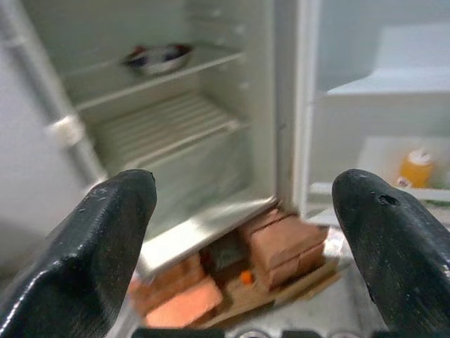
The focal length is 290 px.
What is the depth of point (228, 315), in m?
0.804
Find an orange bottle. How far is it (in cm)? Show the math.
Location: (418, 165)
Opposite edges: (410, 187), (423, 149)
Apparent size = √((423 − 410)² + (187 − 149)²) = 40 px
Real size ≈ 8.4 cm
Depth = focal length × real size / apparent size = 290 × 8.4 / 40 = 60.9 cm
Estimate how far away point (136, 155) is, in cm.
66.7
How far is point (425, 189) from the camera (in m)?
0.610
